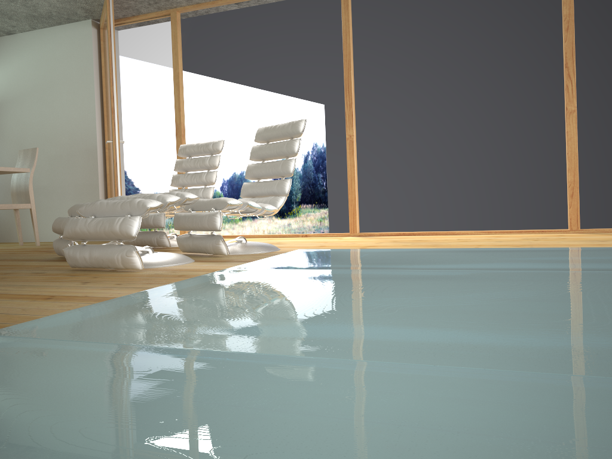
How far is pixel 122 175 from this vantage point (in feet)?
20.5

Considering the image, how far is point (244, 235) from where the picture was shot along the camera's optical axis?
5.42 metres

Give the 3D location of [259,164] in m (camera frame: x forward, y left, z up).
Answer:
(4.14, 0.37, 0.39)

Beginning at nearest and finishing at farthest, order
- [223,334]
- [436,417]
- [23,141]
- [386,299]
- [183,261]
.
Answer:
1. [436,417]
2. [223,334]
3. [386,299]
4. [183,261]
5. [23,141]

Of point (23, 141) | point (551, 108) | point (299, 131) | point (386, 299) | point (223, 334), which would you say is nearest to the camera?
point (223, 334)

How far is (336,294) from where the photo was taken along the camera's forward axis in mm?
1921

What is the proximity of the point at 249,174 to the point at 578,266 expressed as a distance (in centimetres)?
252

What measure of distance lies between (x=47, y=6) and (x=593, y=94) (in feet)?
17.2

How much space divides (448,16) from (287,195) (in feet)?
7.48

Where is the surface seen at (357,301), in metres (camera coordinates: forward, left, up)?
(1.77, -0.17, -0.29)

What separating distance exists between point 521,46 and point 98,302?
13.2 feet

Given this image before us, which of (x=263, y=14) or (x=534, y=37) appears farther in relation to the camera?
(x=263, y=14)

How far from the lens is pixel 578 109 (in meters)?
4.35

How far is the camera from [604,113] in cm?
428

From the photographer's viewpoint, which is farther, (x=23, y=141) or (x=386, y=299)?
(x=23, y=141)

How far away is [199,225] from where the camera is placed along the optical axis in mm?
3523

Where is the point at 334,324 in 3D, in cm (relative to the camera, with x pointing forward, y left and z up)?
(145, -8, -30)

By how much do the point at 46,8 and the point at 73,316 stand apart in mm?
4909

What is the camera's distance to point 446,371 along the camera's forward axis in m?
1.02

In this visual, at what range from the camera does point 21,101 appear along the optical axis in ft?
20.4

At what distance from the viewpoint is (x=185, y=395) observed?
95cm

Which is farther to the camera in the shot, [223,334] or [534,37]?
[534,37]

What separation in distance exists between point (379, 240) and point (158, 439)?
374 cm
